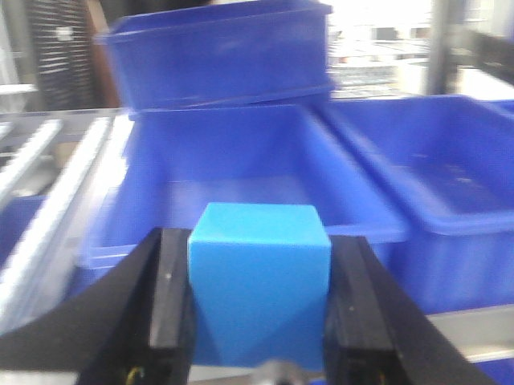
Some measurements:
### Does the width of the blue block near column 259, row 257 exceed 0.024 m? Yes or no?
yes

